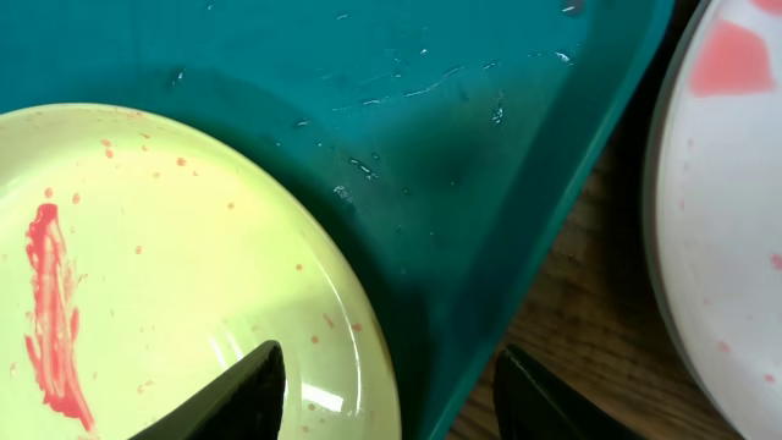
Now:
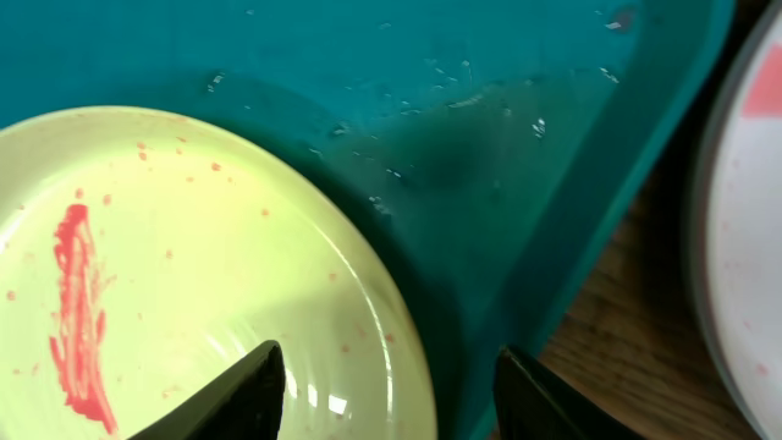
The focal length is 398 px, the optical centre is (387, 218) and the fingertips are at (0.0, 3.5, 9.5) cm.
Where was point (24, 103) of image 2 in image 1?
out of view
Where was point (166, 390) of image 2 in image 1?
[142, 385]
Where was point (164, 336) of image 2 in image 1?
[135, 332]
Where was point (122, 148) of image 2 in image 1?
[88, 146]
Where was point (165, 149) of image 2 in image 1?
[130, 146]
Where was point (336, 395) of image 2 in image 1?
[307, 383]
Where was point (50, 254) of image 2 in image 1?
[23, 254]
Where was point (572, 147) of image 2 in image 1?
[530, 131]
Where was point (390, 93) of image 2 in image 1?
[350, 84]
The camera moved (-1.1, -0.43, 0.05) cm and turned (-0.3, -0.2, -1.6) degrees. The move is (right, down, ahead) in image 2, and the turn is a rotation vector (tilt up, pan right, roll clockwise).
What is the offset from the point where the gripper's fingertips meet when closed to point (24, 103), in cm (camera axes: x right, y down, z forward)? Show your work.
In image 1: out of view, so can't triangulate
Depth ≈ 13.8 cm
Right of the camera = (x - centre x) × depth / focal length = (24 - 387) × 13.8 / 398 = -12.6 cm
Down from the camera = (y - centre y) × depth / focal length = (103 - 218) × 13.8 / 398 = -4.0 cm
From the fingertips = (right, down, depth) - fingertips = (-12.6, -4.0, 13.8) - (0.0, 3.5, 9.5) = (-12.6, -7.5, 4.3) cm
Between the fingers? no
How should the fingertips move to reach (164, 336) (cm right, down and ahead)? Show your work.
In image 1: (135, 332)
Lens distortion: small
Without the rotation = (135, 332) rotated by (0.3, 0.2, 1.6) degrees = (134, 322)
Shift in x = 134 - 164 = -30 px
Pixels from centre = 134 - 387 = -253 px
Depth = (focal length × move right - pixels from centre × move ahead) / shift = (398 × (-1.1) - (-253) × 0.05) / (-30) = (-437.8 - (-12.65)) / (-30) = -425.15 / (-30) = 14.2 cm
Right of the camera ≈ -8.1 cm
Down from the camera ≈ 4.3 cm
From the fingertips = (right, down, depth) - fingertips = (-8.1, 4.3, 14.2) - (0.0, 3.5, 9.5) = (-8.1, 0.8, 4.7) cm
Between the fingers? no
